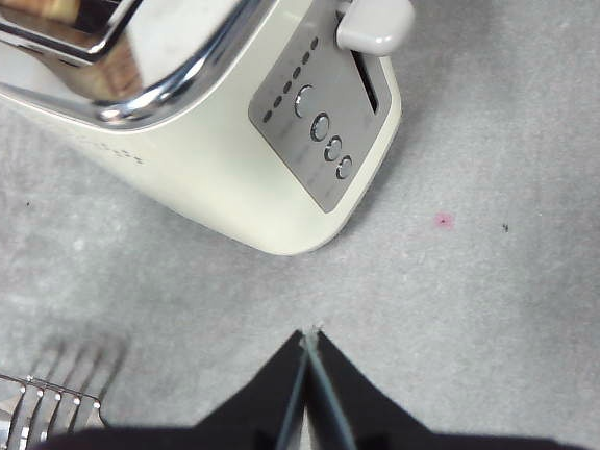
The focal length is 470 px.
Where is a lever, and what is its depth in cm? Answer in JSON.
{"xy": [373, 23], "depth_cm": 19.8}
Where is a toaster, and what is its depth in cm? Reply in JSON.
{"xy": [184, 156], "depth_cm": 19.3}
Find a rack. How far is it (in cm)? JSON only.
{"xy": [27, 418], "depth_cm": 36.7}
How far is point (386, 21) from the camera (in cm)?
19.6
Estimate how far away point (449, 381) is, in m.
0.27
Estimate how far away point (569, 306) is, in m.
0.27
